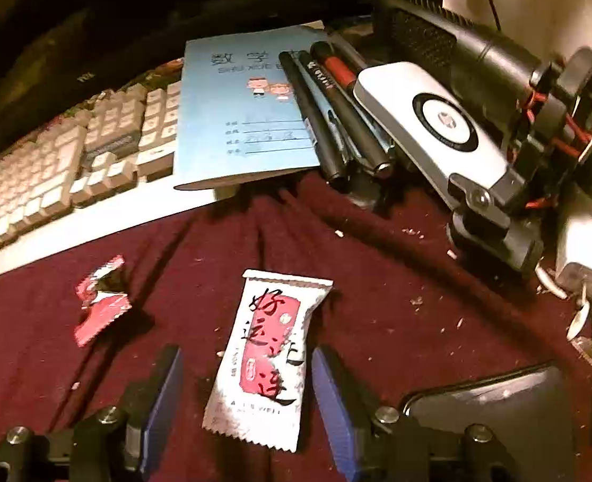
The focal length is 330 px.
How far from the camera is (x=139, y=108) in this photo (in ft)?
0.789

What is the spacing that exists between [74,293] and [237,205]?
120mm

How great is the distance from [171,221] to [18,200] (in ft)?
0.590

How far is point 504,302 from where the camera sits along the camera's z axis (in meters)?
0.112

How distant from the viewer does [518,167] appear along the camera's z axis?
108 mm

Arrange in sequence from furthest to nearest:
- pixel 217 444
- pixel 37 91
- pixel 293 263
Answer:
pixel 37 91, pixel 293 263, pixel 217 444

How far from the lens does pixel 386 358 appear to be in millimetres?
119

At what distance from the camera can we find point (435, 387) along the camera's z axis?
0.355 ft

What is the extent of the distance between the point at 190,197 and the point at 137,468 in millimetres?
171

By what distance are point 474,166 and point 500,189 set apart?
3.6 centimetres

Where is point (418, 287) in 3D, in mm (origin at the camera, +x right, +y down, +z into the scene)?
(54, 19, 136)

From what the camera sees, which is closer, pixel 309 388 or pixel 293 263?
pixel 309 388

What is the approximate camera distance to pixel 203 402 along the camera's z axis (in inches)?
4.73

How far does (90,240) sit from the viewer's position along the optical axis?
20.0 cm

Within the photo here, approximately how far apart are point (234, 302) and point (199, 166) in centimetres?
7.8

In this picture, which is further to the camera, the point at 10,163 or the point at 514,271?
the point at 10,163

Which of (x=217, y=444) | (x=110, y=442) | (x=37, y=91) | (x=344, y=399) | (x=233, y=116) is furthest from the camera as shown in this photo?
(x=37, y=91)

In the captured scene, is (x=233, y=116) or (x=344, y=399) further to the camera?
(x=233, y=116)

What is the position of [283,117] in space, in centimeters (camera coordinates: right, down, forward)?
(-0.6, -7.7, 19.3)

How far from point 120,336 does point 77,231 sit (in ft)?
0.367

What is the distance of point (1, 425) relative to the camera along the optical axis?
11.7 centimetres

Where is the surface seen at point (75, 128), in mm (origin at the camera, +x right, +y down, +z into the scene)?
(-204, -113, 247)

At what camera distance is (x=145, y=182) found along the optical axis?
214mm
